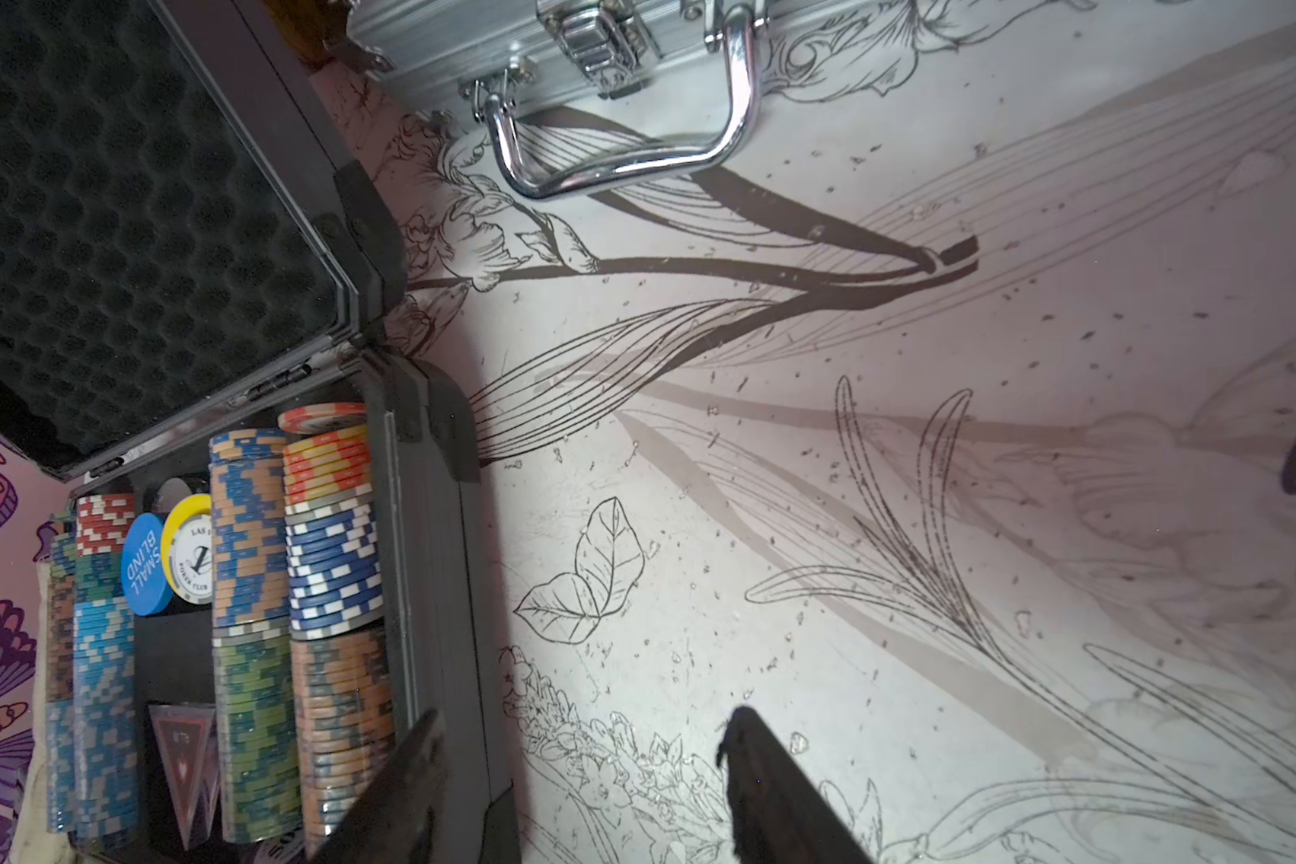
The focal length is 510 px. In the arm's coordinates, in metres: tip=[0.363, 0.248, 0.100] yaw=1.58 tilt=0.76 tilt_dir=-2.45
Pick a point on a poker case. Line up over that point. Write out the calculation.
Poker case: at (138, 258)
Going straight down, the gripper lands at: (725, 638)
Gap right in the image ≈ -0.246 m
Gap up in the image ≈ 0.146 m
Image right, in the arm's axes = (cos(yaw), sin(yaw)) = (cos(1.58), sin(1.58)) = (-0.009, 1.000)
Image up, in the arm's axes = (-sin(yaw), cos(yaw)) = (-1.000, -0.009)
Move = gap right × image right + gap up × image up = -0.246 × (-0.009, 1.000) + 0.146 × (-1.000, -0.009) = (-0.144, -0.247) m
New position = tip + move = (0.363, 0.248) + (-0.144, -0.247) = (0.219, 0.001) m
Length of the move = √((-0.144)² + (-0.247)²) = 0.286 m
Lined up before moving (within 0.02 m)? 0.286 ≥ 0.02, so no
